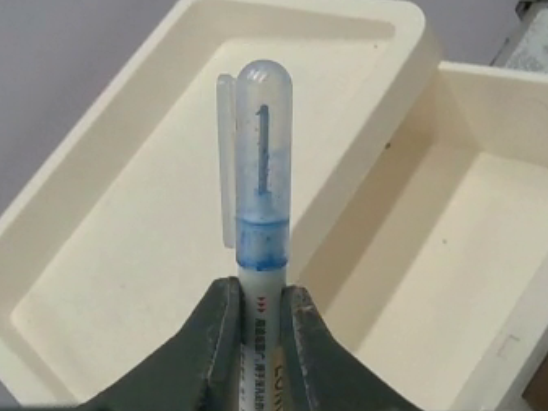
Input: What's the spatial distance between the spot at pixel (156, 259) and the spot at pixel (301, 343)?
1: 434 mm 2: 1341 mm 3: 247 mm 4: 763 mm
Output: 3
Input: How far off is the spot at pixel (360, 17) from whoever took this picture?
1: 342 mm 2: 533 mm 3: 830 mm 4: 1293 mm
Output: 1
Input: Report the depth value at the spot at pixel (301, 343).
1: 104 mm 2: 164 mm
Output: 1
